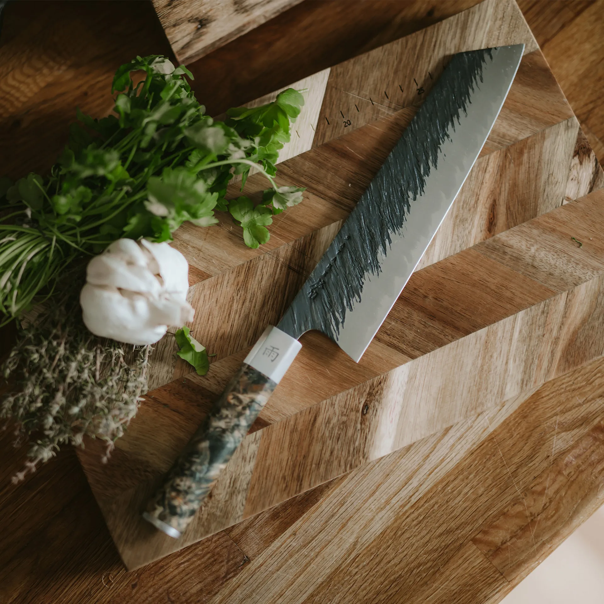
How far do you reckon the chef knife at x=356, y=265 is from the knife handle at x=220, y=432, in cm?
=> 12.8 centimetres
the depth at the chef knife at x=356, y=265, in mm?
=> 405 millimetres
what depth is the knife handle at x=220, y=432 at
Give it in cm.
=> 38.0 centimetres
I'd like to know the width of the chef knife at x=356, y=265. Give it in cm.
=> 5.0 centimetres
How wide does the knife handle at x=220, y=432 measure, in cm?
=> 2.4 centimetres
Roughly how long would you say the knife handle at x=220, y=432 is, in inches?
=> 5.2 inches
